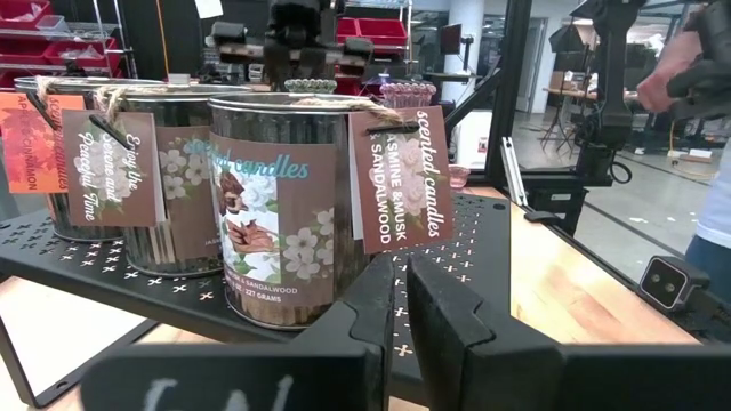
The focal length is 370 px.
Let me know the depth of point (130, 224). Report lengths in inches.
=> Somewhere near 6.6 in.
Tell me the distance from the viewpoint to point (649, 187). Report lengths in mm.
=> Close to 3620 mm.
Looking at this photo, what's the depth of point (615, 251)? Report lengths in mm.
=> Roughly 2338 mm from the viewpoint.
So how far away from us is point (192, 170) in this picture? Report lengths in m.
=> The camera is 0.179 m from point (192, 170).
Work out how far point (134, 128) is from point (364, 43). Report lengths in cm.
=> 34.0 cm
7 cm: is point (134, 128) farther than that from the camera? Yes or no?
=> Yes
